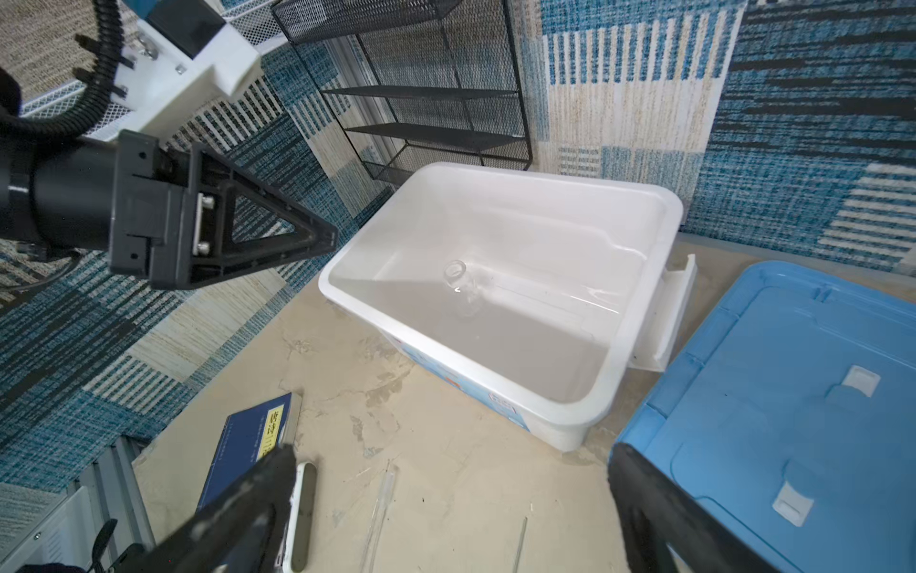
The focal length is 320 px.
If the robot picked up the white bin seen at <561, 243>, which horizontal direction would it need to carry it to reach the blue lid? right
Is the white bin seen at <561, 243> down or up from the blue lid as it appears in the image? up
